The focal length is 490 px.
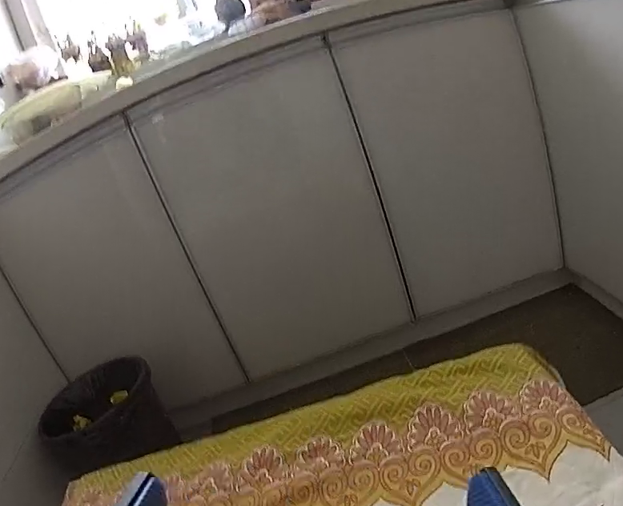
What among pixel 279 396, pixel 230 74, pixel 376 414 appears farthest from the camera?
pixel 279 396

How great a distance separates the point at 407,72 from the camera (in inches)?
36.49

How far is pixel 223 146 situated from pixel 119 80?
0.497m

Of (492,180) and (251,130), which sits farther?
(492,180)

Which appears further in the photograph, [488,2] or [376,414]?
[488,2]

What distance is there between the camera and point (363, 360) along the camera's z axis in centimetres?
112.2

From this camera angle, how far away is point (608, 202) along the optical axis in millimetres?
842

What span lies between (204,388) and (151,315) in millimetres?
216

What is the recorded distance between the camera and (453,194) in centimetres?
101.7

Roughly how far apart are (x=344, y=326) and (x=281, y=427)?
567 millimetres

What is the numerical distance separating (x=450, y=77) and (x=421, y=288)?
46.6 centimetres

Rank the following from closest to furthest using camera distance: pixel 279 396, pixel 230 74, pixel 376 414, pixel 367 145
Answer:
1. pixel 376 414
2. pixel 230 74
3. pixel 367 145
4. pixel 279 396

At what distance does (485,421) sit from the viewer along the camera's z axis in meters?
0.443

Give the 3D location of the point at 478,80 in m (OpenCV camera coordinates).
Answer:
(0.336, -0.370, 0.942)

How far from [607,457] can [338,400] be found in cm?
30.1

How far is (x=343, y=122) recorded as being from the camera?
943 mm

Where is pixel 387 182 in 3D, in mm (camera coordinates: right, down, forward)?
(151, -146, 992)

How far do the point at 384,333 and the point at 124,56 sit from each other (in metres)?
1.126

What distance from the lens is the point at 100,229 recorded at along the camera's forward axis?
944 millimetres

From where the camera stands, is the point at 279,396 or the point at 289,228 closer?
the point at 289,228

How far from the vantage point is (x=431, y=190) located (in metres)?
1.009

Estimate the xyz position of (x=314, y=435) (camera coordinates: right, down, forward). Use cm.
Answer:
(0.3, 19.6, 50.6)

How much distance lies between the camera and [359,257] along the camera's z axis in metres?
1.036
